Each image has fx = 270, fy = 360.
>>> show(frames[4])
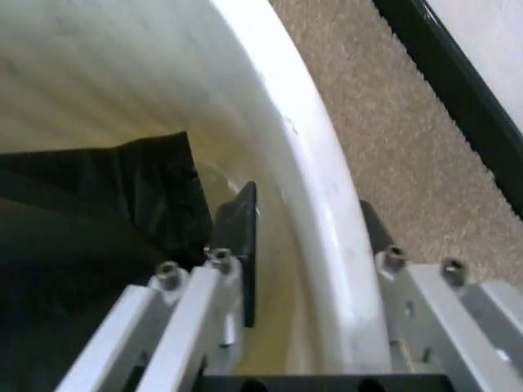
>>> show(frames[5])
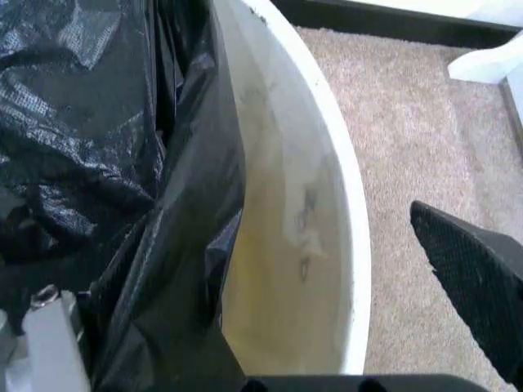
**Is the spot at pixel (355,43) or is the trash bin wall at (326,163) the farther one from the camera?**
spot at pixel (355,43)

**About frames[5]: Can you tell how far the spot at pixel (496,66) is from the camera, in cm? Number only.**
57.8

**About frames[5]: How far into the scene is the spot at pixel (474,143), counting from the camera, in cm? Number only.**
55.6

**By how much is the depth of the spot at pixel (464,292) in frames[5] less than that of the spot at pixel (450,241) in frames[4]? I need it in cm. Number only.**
22.5

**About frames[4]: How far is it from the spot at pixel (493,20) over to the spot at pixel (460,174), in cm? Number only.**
13.3

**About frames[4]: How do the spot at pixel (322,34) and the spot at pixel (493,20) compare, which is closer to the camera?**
spot at pixel (493,20)

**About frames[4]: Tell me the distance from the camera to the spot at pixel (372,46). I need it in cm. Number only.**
33.8

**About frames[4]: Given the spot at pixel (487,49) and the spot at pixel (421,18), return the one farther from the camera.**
spot at pixel (421,18)

